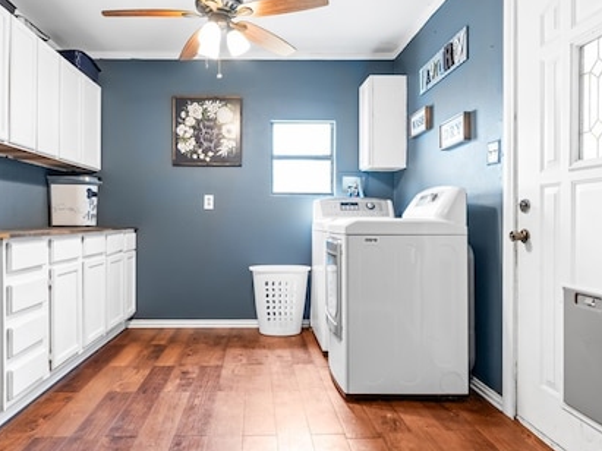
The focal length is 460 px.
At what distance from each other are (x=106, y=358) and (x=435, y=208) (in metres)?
2.27

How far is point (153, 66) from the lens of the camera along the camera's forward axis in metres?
3.84

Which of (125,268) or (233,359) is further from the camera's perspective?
(125,268)

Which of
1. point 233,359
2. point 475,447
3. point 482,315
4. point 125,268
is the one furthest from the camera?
point 125,268

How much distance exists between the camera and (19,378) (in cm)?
195

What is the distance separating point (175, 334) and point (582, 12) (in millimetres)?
3221

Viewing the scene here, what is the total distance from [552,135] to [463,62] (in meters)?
0.99

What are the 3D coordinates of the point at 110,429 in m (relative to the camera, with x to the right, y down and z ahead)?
(-0.82, 0.88, 1.93)

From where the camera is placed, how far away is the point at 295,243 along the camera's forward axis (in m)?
3.98

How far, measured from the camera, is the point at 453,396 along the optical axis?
7.92ft

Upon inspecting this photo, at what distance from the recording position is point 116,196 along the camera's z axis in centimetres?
383

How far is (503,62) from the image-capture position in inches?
89.7

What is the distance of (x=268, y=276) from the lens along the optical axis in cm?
362

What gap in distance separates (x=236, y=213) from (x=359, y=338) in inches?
75.4

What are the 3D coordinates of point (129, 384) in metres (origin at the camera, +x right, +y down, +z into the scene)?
(-0.95, 0.88, 2.49)

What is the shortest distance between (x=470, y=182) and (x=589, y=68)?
984mm

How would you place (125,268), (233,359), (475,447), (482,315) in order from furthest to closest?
(125,268) → (233,359) → (482,315) → (475,447)

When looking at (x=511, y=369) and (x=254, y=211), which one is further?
(x=254, y=211)

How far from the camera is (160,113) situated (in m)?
3.86

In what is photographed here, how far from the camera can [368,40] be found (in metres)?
3.72

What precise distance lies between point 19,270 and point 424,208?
6.85 feet

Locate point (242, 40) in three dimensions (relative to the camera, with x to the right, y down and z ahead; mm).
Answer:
(-360, -1120, 2773)

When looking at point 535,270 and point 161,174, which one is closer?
point 535,270
